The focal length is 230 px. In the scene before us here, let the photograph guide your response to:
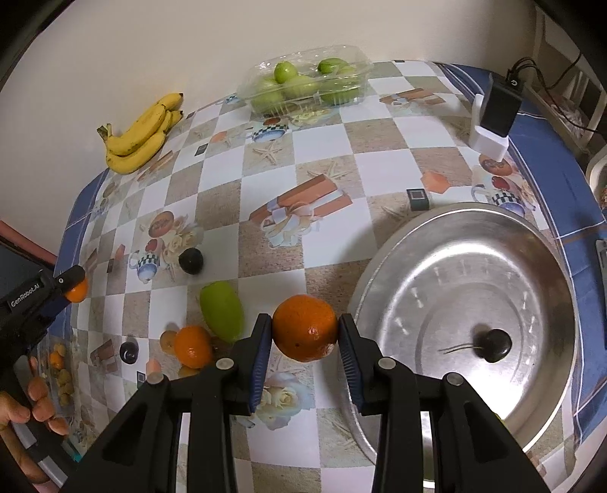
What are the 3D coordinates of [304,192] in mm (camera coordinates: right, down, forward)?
(2, -70, 232)

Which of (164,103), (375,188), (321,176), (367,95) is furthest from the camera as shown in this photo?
(164,103)

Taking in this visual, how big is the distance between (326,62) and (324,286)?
1.118ft

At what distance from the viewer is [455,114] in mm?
223

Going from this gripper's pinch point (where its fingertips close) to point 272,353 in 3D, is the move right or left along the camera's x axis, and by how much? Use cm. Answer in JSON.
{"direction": "left", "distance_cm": 2.6}

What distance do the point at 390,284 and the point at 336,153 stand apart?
0.16 metres

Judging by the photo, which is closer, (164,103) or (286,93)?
(286,93)

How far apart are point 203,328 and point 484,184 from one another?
0.32 meters

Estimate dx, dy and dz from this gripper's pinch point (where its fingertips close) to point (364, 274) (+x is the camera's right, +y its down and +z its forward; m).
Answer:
(0.042, -0.027, 0.029)

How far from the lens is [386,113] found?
0.25m

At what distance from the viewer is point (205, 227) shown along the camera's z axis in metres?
0.25

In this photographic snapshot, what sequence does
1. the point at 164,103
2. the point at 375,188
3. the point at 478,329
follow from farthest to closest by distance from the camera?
the point at 164,103 → the point at 375,188 → the point at 478,329

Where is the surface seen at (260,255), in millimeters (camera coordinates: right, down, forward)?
(-40, -5, 221)

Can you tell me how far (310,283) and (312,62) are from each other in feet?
1.16

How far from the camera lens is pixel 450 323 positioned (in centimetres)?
15.8

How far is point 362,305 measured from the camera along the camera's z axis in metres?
0.15

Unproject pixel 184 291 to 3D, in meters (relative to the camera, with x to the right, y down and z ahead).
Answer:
(-0.131, 0.034, 0.232)

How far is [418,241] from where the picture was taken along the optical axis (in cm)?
16.5

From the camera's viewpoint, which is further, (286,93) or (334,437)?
(286,93)

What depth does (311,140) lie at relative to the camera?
0.838 feet

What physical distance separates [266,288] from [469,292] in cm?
18.1

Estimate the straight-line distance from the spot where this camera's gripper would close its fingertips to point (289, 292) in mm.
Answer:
75

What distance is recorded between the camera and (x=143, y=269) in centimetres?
26.2

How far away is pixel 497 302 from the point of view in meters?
0.15

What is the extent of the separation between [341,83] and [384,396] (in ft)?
1.05

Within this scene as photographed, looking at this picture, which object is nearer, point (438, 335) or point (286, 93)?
point (438, 335)

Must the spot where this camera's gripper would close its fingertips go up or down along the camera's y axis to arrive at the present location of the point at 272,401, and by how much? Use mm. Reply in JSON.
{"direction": "down", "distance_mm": 85}
